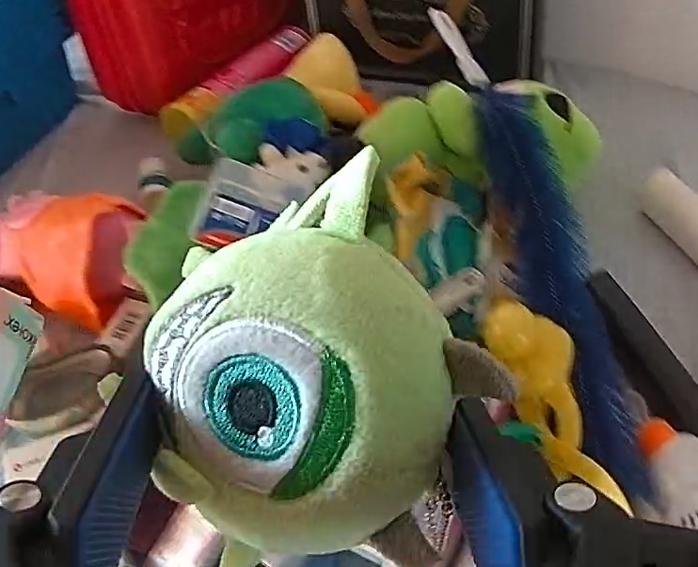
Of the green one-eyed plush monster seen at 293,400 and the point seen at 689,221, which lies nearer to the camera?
the green one-eyed plush monster
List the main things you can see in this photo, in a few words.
plush toys, a red container, a fuzzy blue strip, gripper jaws
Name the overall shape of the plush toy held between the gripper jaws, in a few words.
round, like a ball
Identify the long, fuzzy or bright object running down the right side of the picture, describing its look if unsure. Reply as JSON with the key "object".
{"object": "fuzzy dark blue strip"}
